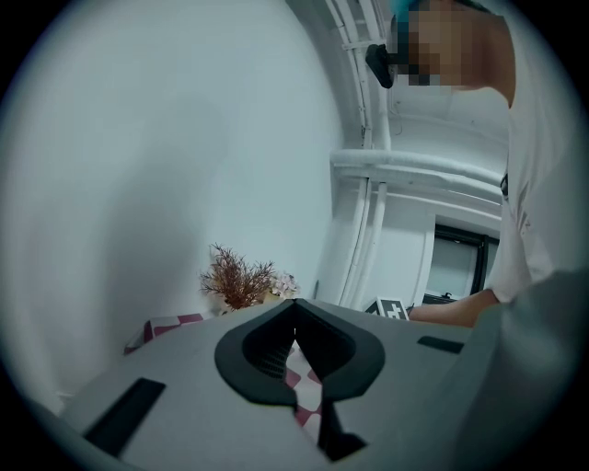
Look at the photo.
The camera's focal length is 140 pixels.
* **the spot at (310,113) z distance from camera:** 30 inches
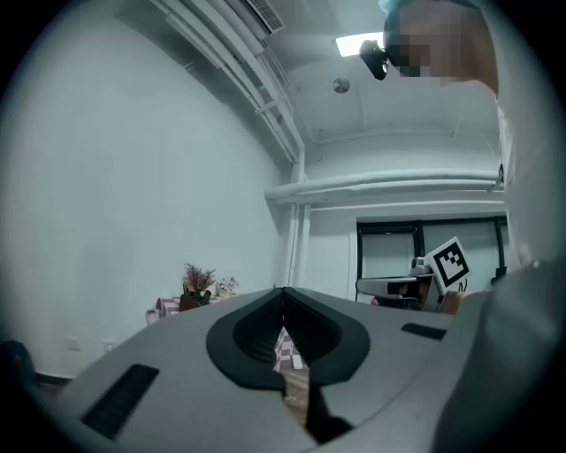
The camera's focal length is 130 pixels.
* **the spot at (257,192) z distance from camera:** 65 inches
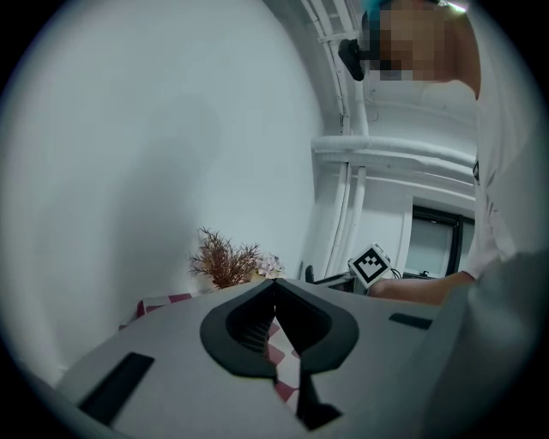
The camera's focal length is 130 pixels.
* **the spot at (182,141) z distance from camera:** 12 inches
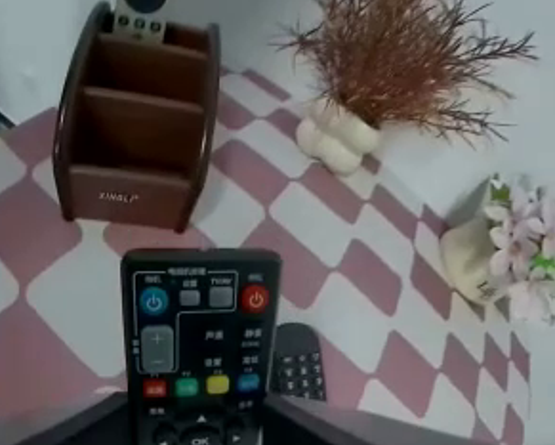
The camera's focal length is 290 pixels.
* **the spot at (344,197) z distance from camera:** 15 inches
